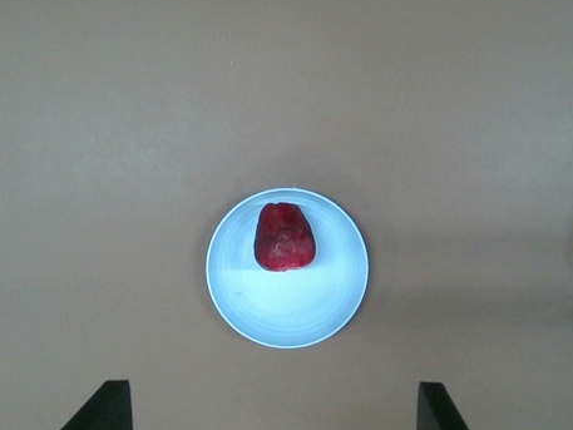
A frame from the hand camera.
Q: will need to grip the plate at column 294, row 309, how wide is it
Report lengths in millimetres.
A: 199 millimetres
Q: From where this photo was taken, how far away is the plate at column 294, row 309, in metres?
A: 0.618 metres
